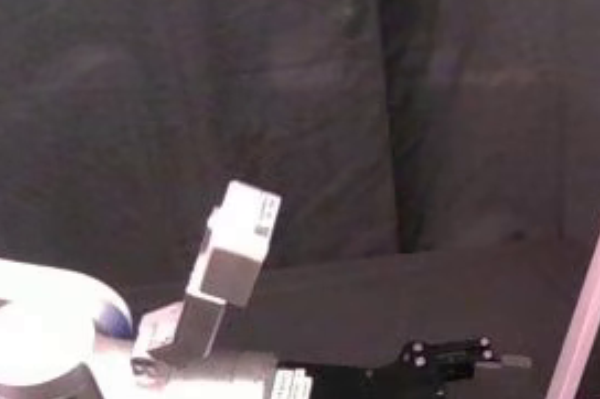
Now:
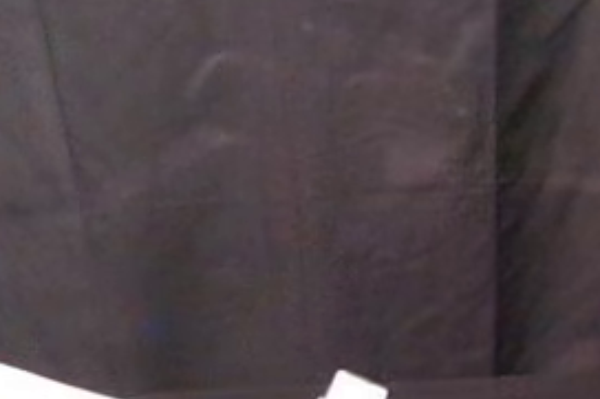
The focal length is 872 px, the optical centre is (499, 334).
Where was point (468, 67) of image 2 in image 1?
out of view
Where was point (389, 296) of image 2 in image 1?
[286, 180]
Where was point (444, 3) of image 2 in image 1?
out of view
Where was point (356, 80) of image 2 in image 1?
out of view
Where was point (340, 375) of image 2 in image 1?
[234, 186]
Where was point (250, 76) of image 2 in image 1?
out of view
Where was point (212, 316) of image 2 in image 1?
[107, 213]
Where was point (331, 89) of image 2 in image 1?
out of view
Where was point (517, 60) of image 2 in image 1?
out of view
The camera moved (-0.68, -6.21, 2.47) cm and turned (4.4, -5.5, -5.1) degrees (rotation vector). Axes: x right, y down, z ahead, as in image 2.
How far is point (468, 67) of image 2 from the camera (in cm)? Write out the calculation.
In image 1: out of view, so can't triangulate
Depth ~ 76.9 cm
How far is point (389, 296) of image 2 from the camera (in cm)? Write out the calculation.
In image 1: (286, 180)
Lens distortion: small
Without the rotation = (286, 180) rotated by (-4.4, 5.5, 5.1) degrees = (386, 236)
Parallax in y = 236 - 296 = -60 px
Pixels from centre = 236 - 334 = -98 px
Depth = (focal length * move down - pixels from centre * move ahead) / parallax = (872 * (-6.21) - (-98) * 2.47) / (-60) = (-5415.12 - (-242.06)) / (-60) = -5173.06 / (-60) = 86.2 cm
